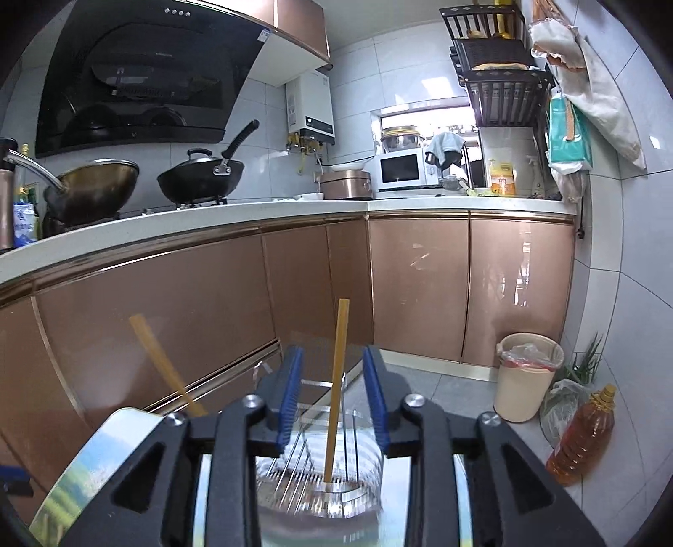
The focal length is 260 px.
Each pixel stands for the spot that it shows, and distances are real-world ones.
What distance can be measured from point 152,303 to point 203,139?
2.822 feet

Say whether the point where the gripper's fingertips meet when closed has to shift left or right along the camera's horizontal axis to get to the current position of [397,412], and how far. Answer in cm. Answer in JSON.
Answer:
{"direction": "right", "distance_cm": 2.0}

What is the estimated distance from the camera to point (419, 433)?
0.216 ft

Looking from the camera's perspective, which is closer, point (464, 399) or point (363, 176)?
point (464, 399)

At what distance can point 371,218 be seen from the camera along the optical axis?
1.084m

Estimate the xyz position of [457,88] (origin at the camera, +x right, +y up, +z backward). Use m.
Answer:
(0.767, 1.200, -1.104)

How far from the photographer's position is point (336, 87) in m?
1.479

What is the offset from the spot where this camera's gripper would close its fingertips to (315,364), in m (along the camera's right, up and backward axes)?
(-0.061, -0.242, -0.736)

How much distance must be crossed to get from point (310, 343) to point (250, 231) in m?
0.424

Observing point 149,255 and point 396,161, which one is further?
point 396,161

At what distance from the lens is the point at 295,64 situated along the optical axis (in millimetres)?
990

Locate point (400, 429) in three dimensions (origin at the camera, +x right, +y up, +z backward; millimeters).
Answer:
(21, -46, -71)

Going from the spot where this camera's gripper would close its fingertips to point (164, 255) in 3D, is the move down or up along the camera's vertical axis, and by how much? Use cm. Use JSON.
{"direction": "up", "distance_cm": 9.1}

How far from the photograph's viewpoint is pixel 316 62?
0.986 meters

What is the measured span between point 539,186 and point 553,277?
0.586 m

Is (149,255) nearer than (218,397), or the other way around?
(149,255)

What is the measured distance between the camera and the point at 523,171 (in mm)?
1010

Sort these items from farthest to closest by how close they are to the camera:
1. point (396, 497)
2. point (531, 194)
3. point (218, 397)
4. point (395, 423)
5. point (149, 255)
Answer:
point (531, 194)
point (218, 397)
point (149, 255)
point (396, 497)
point (395, 423)

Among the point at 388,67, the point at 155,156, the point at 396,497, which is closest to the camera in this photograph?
the point at 396,497

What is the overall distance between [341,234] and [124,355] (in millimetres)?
789

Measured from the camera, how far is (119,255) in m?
0.344

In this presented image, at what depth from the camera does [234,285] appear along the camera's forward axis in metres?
0.576

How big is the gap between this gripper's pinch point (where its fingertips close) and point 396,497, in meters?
0.228

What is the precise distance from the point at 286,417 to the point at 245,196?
50.88 inches

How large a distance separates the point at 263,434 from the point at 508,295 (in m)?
1.031

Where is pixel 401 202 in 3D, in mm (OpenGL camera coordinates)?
(275, 329, -983)

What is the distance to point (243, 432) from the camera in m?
0.062
